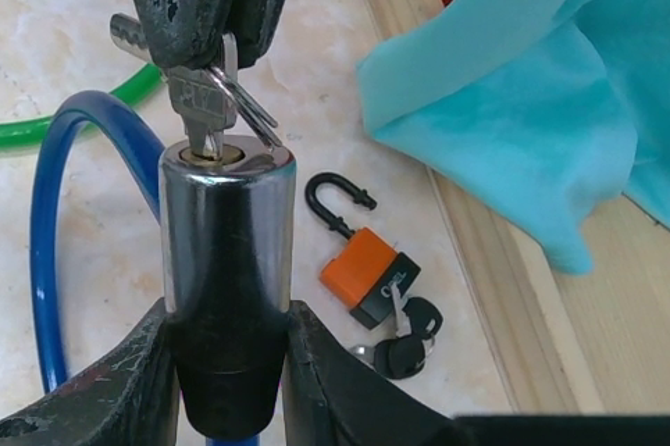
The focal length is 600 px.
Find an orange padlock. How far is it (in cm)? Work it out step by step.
Pixel: (362, 275)
Edge pixels: (309, 183), (392, 307)
Span in the image = √((392 − 309)² + (307 − 183)²) = 149 px
Physical span ≈ 8.9 cm
Depth = focal length × physical span / span in the image = 600 × 8.9 / 149 = 35.8 cm
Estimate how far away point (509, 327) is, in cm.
34.4
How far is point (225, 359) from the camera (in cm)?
11.2
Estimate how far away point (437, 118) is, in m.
0.333
